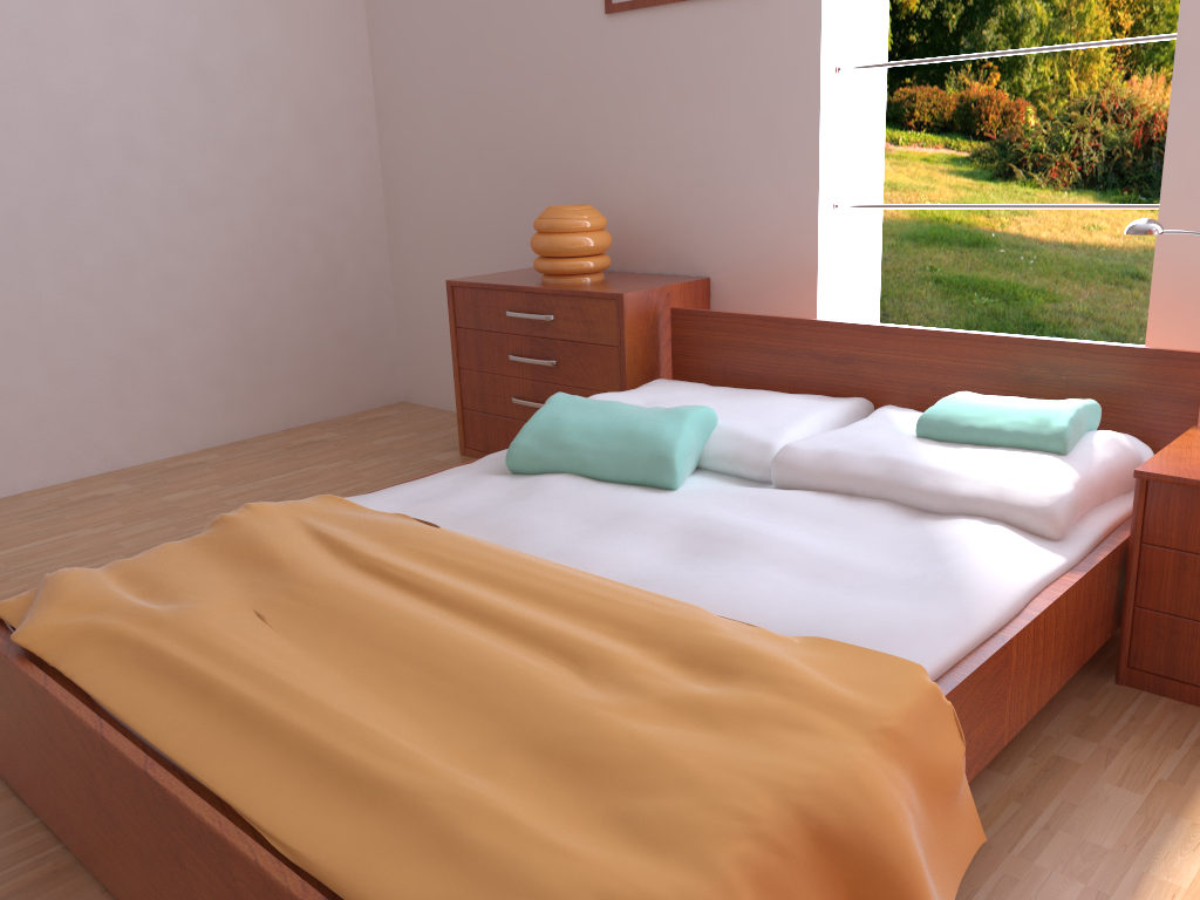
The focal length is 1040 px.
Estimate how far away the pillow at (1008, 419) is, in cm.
222.6
